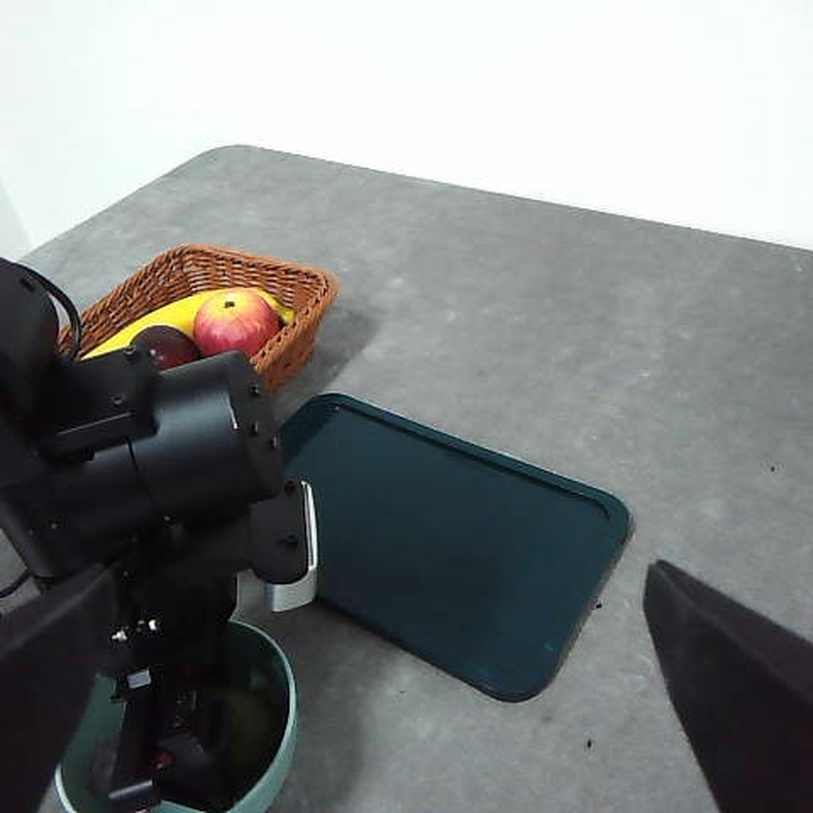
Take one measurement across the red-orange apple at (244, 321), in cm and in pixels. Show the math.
Physical size ≈ 6.7 cm
Edges: (193, 321), (278, 321)
Apparent size = 278 − 193 = 85 px
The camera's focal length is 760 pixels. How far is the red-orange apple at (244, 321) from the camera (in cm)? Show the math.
Depth = focal length × physical size / apparent size = 760 × 6.7 / 85 = 59.9 cm
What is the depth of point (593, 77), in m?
0.731
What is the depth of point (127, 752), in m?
0.317
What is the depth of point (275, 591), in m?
0.340
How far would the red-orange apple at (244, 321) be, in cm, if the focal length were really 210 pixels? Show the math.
Depth = focal length × physical size / apparent size = 210 × 6.7 / 85 = 16.6 cm
